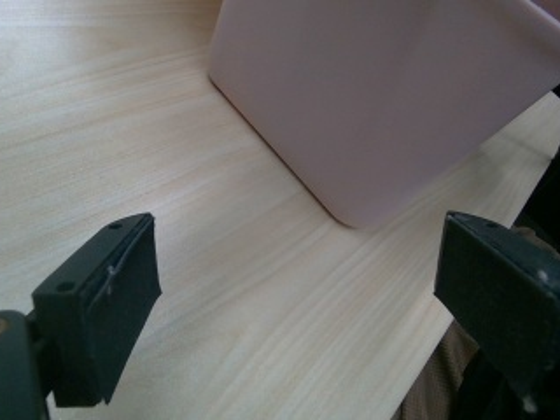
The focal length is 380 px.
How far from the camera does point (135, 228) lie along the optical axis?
3.50 inches

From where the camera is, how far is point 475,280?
0.272 feet

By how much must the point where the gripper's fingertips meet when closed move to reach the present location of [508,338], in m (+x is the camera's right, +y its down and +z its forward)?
(0.039, 0.017, -0.040)

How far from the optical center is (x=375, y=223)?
0.696 ft

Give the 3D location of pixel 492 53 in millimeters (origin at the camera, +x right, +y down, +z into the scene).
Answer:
(73, -54, 134)

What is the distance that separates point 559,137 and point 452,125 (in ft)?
1.242

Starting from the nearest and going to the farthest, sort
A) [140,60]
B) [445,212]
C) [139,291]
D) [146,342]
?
[139,291]
[146,342]
[140,60]
[445,212]

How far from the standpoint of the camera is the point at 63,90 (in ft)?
0.606

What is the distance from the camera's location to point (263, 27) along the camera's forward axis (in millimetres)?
189

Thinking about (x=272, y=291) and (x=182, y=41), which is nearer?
(x=272, y=291)

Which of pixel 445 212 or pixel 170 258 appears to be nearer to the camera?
pixel 170 258

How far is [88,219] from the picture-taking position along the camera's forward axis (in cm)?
15.7

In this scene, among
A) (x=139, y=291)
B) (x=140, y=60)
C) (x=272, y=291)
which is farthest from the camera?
(x=140, y=60)

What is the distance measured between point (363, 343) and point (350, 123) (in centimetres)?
10.7

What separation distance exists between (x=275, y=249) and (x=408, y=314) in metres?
0.082

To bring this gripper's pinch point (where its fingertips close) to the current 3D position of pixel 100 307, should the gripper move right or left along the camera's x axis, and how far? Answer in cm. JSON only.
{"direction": "left", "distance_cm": 3.7}

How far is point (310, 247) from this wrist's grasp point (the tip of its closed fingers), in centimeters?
9.1

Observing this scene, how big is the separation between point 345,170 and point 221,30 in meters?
0.103

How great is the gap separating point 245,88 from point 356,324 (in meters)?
0.141

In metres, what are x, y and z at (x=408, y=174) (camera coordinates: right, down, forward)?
(0.059, -0.017, 0.178)

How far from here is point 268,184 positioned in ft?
0.699

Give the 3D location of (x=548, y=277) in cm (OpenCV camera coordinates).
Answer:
(4.6, 1.2, 6.8)

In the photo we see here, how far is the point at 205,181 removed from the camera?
19.5 cm

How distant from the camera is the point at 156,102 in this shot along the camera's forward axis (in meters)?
0.208

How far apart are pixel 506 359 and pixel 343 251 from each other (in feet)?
0.455

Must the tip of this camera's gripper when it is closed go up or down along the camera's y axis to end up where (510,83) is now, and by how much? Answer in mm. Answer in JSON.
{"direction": "up", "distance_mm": 52}

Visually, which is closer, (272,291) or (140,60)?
(272,291)
